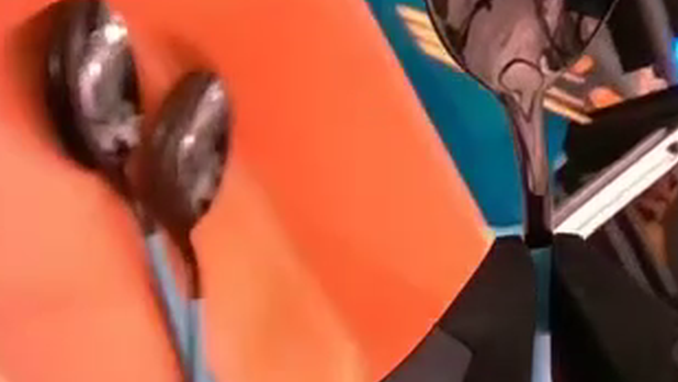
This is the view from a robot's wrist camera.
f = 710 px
- Who's farther from the camera here, the spot at pixel column 424, row 380 or the spot at pixel column 200, row 231?
A: the spot at pixel column 200, row 231 B: the spot at pixel column 424, row 380
- A
- Distance, the spot at pixel column 200, row 231 to the spot at pixel column 628, row 260?
A: 24.9 centimetres B: 39.5 centimetres C: 15.8 centimetres
- B
- In this picture, how far from the camera is the spot at pixel column 102, row 260?
A: 24.3 centimetres B: 11.2 centimetres
- A
- Of the spot at pixel column 593, row 196 and the spot at pixel column 628, row 260, which has the smaller depth?
A: the spot at pixel column 628, row 260 B: the spot at pixel column 593, row 196
- B
- Give me the depth of the spot at pixel column 3, row 290.
A: 11.7 centimetres B: 21.9 centimetres C: 6.3 centimetres
- B
- distance the spot at pixel column 102, row 260 and the spot at pixel column 231, row 277
A: 6.8 centimetres B: 4.5 centimetres
- B
